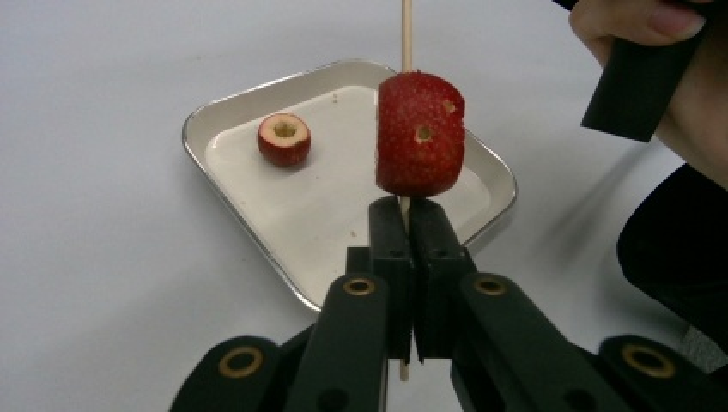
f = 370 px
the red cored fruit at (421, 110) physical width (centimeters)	2.1
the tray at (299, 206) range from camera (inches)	7.8
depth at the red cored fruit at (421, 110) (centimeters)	8.9
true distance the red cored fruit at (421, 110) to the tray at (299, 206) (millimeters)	122
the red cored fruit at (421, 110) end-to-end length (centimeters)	3.1
